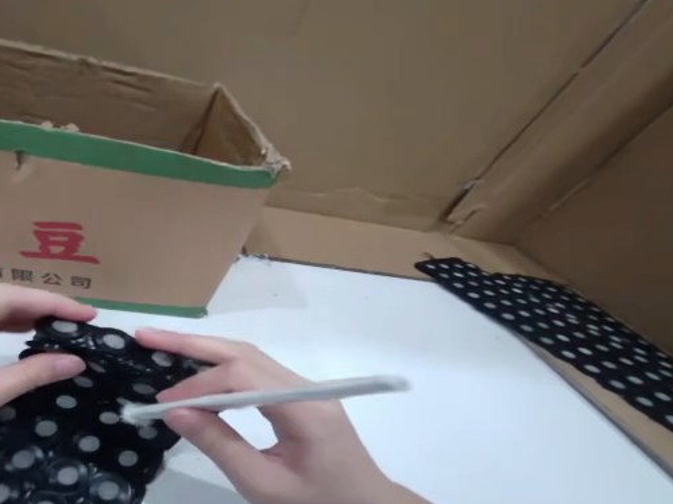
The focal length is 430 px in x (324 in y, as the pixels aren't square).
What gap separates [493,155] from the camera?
0.70 meters

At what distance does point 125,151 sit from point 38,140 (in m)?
0.05

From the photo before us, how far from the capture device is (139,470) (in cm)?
17.7

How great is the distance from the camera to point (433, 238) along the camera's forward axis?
2.391 feet

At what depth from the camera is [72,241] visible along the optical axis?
9.52 inches

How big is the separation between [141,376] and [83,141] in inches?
6.49

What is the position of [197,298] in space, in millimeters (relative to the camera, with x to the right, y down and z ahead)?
(-104, 45, 326)

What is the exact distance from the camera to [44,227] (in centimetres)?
22.9

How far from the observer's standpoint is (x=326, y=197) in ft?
2.19

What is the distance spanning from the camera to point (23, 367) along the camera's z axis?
0.13 metres

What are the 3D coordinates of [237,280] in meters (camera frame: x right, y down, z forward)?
(-0.092, 0.034, 0.423)

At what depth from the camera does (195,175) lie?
0.791 feet

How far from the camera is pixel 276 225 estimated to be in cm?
57.1

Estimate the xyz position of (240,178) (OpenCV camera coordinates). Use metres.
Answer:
(-0.053, -0.056, 0.255)
